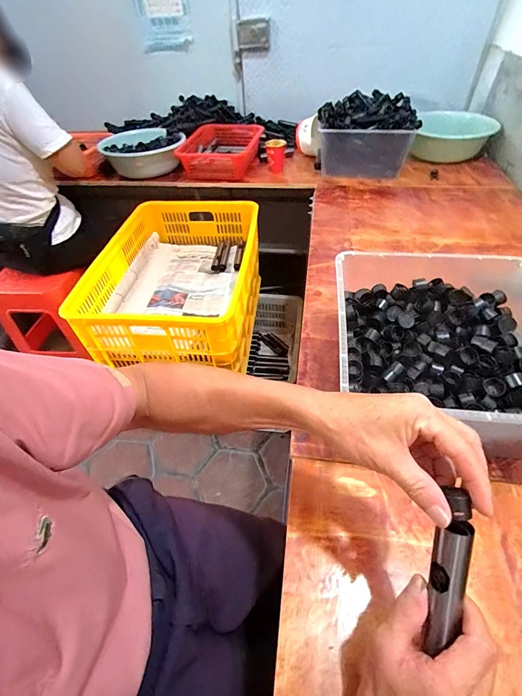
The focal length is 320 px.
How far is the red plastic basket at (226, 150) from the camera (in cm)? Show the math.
Edges: (174, 151), (257, 153)
Physical size ≈ 30.4 cm
Size in pixels = √((257 − 174)² + (153 − 151)²) = 83 px
Depth = focal length × physical size ÷ size in pixels = 320 × 30.4 ÷ 83 = 117.2 cm
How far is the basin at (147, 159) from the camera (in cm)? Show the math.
Edges: (97, 149), (185, 138)
Physical size ≈ 32.6 cm
Size in pixels = √((185 − 97)² + (149 − 138)²) = 89 px
Depth = focal length × physical size ÷ size in pixels = 320 × 32.6 ÷ 89 = 117.2 cm
